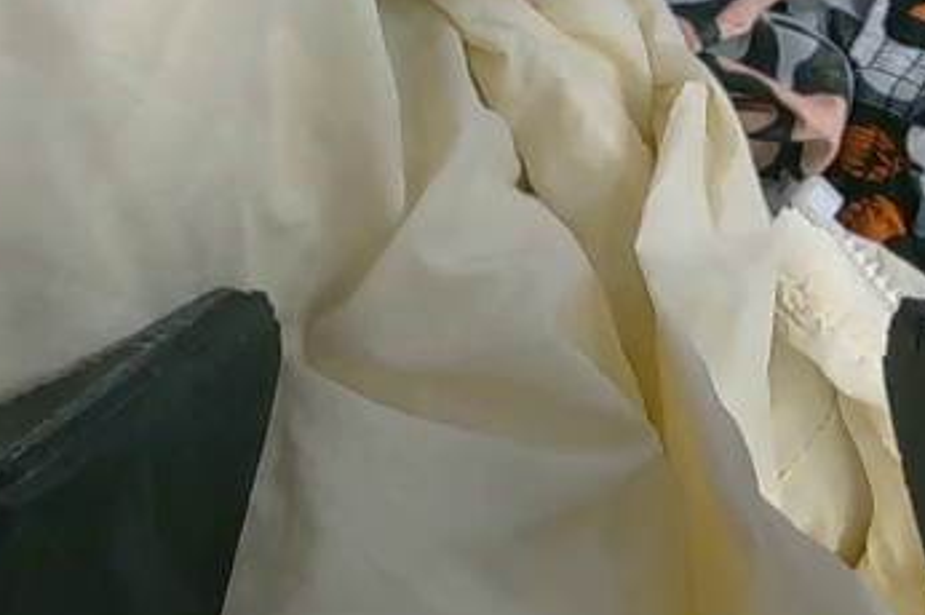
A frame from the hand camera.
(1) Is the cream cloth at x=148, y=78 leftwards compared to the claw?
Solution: Yes.
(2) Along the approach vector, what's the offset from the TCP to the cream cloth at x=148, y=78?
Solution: Something like 0.8 centimeters.
